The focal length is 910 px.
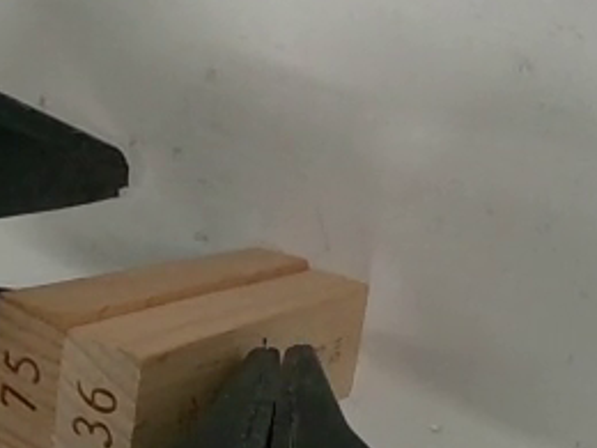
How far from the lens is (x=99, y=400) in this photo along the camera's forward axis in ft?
0.415

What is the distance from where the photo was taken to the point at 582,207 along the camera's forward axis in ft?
0.540

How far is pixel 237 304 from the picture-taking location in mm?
154

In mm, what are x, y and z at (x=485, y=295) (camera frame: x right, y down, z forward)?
(36, 14, 175)

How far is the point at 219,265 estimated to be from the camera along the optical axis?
17.2cm

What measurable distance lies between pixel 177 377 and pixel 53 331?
0.019m

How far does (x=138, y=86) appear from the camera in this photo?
0.213m

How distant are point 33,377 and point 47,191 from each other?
0.074 metres

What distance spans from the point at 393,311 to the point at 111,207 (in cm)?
7.6

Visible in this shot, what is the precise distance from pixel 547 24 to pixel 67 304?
9.8 cm

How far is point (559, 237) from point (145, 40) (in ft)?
0.343

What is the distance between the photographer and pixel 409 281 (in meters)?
0.183

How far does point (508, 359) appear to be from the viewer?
0.569ft

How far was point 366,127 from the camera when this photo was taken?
18.5 cm

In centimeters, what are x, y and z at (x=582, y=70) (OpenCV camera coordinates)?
(5.1, -2.8, 16.3)

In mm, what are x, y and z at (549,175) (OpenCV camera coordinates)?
(46, -9, 167)

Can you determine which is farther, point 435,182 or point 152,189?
point 152,189

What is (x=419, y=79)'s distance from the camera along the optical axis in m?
0.179

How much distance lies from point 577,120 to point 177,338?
0.272ft
